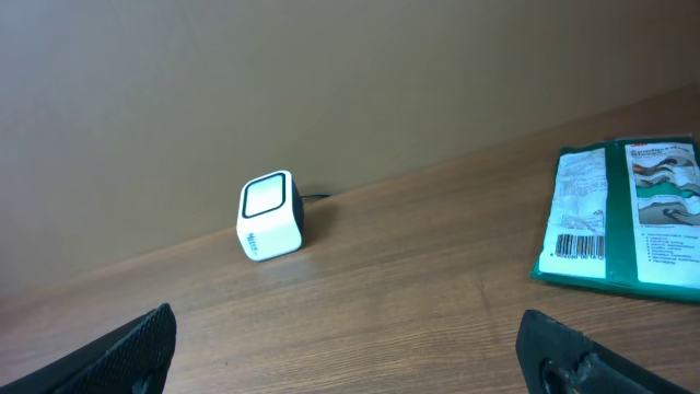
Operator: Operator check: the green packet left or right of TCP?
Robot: right
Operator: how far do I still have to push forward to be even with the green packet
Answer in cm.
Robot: 18.6 cm
